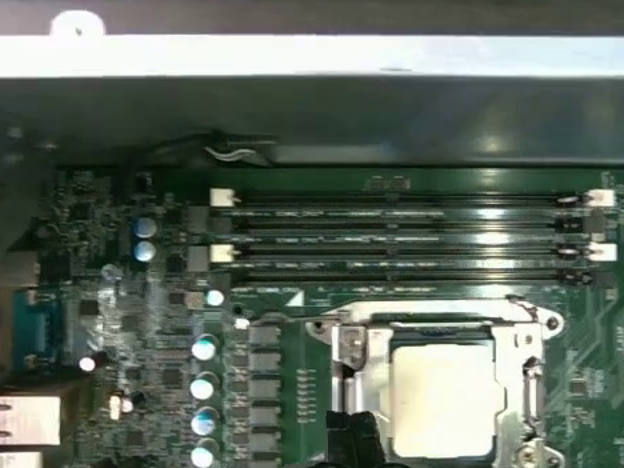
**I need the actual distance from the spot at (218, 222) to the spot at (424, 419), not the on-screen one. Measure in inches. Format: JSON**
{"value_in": 4.3}

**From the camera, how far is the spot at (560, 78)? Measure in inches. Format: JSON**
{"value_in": 2.5}

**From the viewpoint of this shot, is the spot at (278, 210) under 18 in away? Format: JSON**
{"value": true}

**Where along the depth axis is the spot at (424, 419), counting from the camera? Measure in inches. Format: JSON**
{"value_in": 8.0}

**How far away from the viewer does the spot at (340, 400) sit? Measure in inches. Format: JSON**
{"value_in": 8.1}

